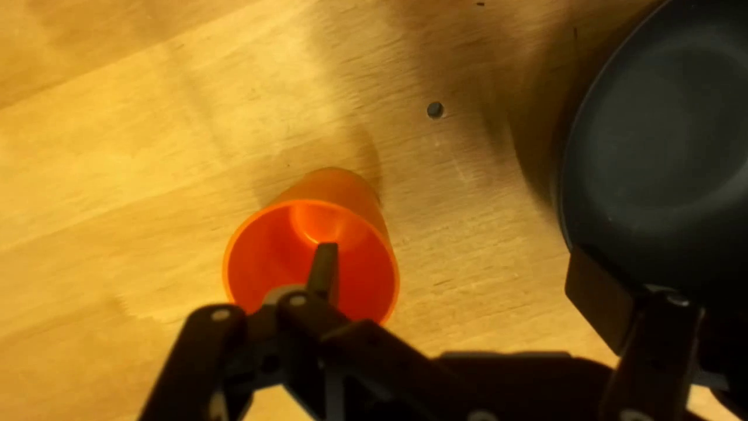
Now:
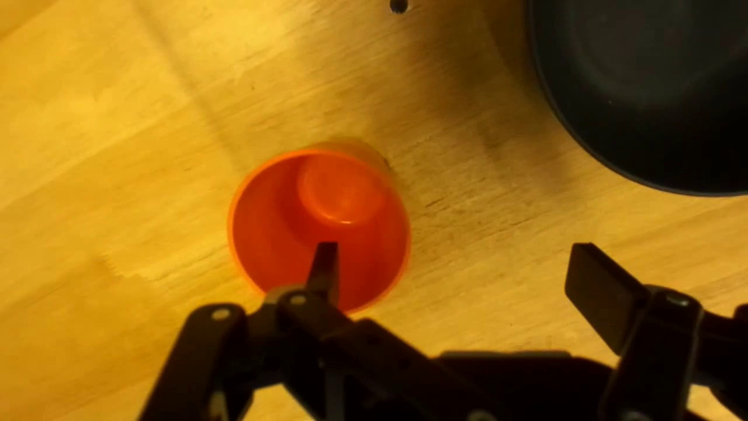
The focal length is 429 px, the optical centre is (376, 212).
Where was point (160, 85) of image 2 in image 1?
[199, 152]
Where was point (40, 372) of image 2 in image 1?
[38, 395]
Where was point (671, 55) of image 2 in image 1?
[668, 185]
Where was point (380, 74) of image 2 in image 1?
[409, 168]
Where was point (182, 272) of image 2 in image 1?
hidden
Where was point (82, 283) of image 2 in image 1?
[93, 318]
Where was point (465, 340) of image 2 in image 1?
hidden
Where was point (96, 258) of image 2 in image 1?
[111, 297]
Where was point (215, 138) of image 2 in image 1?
[245, 205]
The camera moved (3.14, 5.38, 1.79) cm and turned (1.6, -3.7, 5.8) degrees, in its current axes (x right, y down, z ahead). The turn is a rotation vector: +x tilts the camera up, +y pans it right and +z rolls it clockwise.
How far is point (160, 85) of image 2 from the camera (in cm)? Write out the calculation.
In image 1: (199, 152)
Lens distortion: small
Without the rotation = (199, 152) rotated by (-1.6, 3.7, -5.8) degrees = (227, 182)
Parallax in y = 182 - 85 = 97 px
Pixels from centre = 182 - 212 = -30 px
Depth = (focal length · move down - pixels from centre · move ahead) / parallax = (429 · 5.38 - (-30) · 1.79) / 97 = (2308.02 - (-53.7)) / 97 = 2361.72 / 97 = 24.3 cm
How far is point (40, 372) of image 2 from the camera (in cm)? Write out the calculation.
In image 1: (38, 395)
Lens distortion: small
Without the rotation = (38, 395) rotated by (-1.6, 3.7, -5.8) degrees = (96, 432)
Parallax in y = 432 - 372 = 60 px
Pixels from centre = 432 - 212 = 220 px
Depth = (focal length · move down - pixels from centre · move ahead) / parallax = (429 · 5.38 - 220 · 1.79) / 60 = (2308.02 - 393.8) / 60 = 1914.22 / 60 = 31.9 cm
